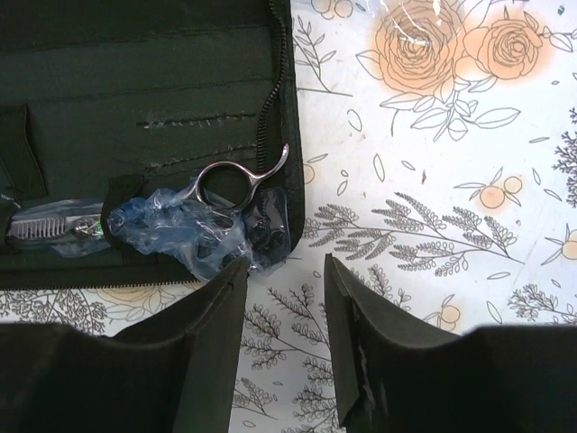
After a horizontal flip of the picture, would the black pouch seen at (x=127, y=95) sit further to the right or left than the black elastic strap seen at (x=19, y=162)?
left
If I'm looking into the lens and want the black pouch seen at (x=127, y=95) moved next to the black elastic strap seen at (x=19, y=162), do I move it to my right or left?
right
